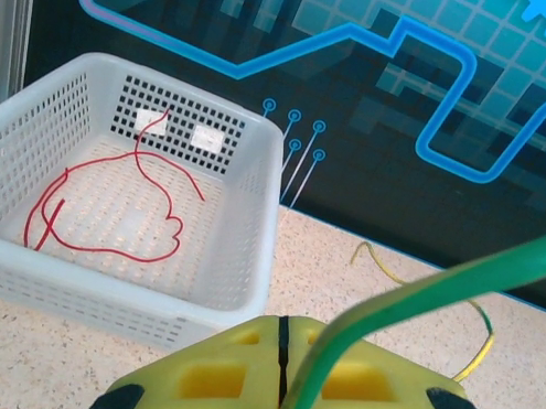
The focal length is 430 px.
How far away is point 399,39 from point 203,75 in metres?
0.250

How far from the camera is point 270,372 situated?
69 millimetres

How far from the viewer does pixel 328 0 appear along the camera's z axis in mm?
489

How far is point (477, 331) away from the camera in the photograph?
57.8 cm

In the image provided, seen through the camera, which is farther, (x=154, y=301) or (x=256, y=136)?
(x=256, y=136)

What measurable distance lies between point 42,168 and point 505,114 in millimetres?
557

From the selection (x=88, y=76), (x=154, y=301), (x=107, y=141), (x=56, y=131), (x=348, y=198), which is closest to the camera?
(x=154, y=301)

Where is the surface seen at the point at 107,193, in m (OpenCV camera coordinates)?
(-0.187, -0.013, 0.487)

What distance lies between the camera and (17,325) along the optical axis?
34.4cm

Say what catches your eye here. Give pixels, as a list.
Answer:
- green strand [455,286]

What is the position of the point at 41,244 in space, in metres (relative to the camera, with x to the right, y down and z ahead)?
(-0.214, 0.036, 0.399)

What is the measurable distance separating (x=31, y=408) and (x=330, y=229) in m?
0.419

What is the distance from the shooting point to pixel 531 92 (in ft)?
1.729

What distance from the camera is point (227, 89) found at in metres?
0.560

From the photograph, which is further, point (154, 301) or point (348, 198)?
point (348, 198)

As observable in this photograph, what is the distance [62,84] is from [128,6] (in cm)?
13.7

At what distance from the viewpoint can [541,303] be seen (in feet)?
2.356

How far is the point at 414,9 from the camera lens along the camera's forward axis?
48.6 cm
